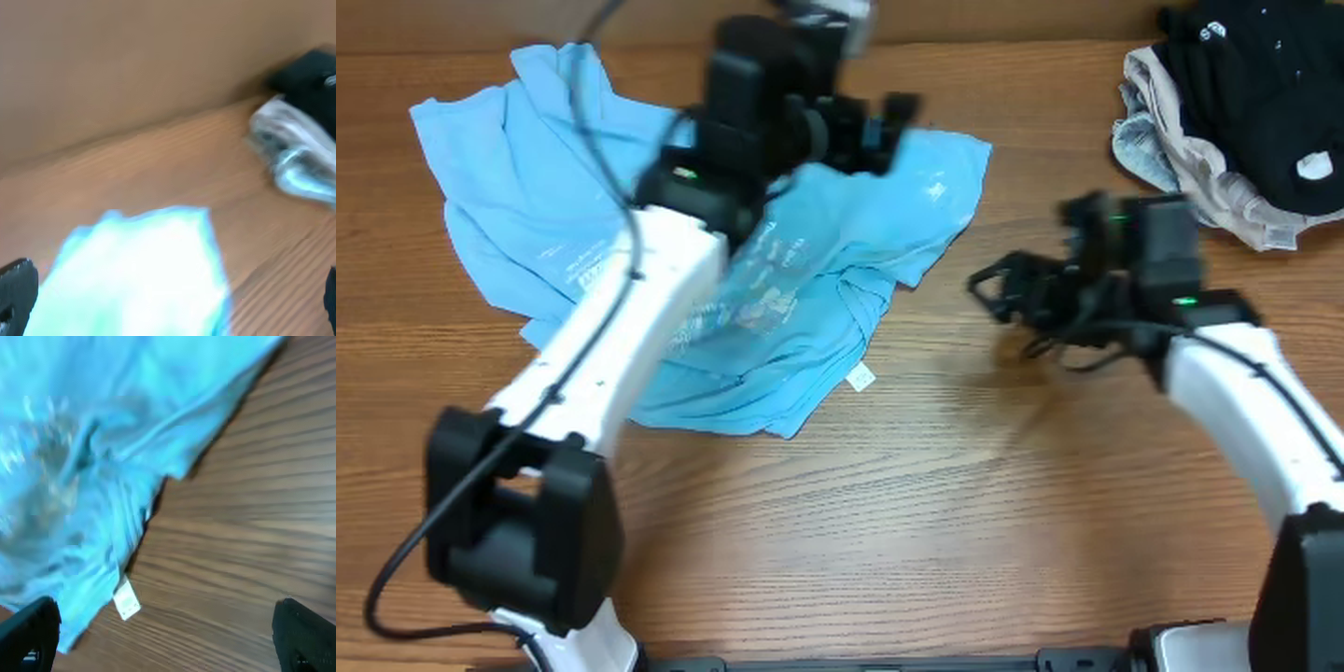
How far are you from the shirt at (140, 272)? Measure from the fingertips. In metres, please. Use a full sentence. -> The distance from the fingertips to the shirt at (140, 272) is 0.267m.
